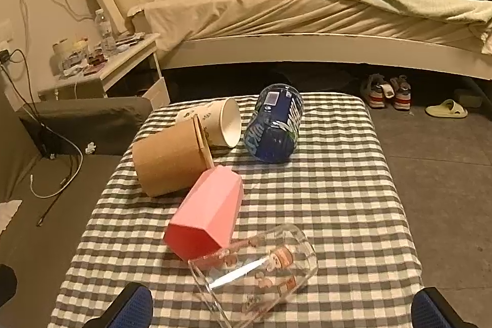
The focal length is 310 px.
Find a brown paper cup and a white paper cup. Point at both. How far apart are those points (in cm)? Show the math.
Brown paper cup: at (172, 157), depth ≈ 33.2 cm
White paper cup: at (220, 118), depth ≈ 39.4 cm
Difference across the image ≈ 7.2 cm
Depth difference = 39.4 - 33.2 = 6.2 cm
Total distance = √(difference across the image² + depth difference²) = √(7.2² + 6.2²) = 9.5 cm
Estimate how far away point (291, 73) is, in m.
1.653
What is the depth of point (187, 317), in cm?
26.5
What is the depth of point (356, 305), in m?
0.265
